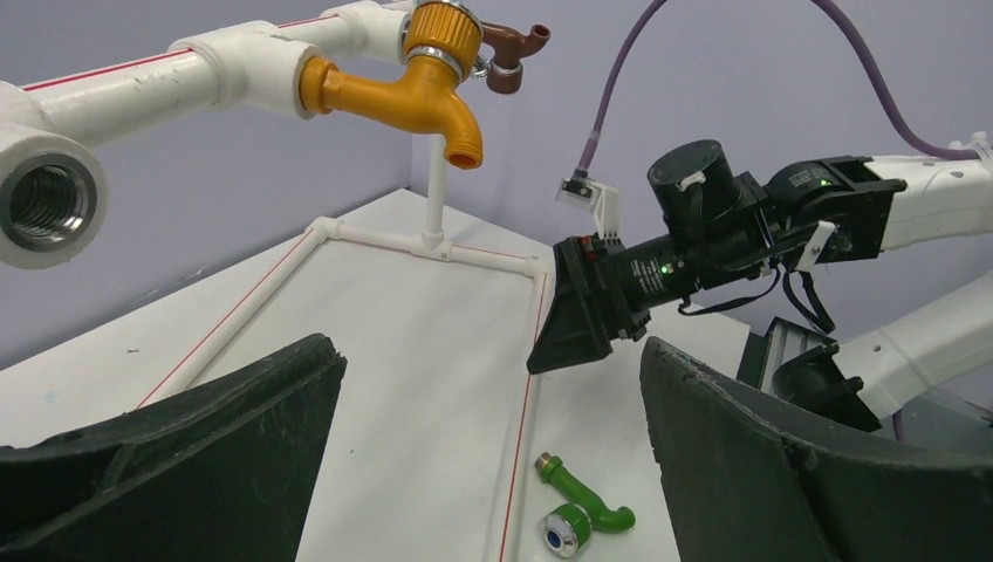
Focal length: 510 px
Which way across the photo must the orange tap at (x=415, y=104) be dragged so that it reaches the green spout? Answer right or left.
right
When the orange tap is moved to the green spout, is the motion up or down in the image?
down
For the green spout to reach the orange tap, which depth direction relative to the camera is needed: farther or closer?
closer
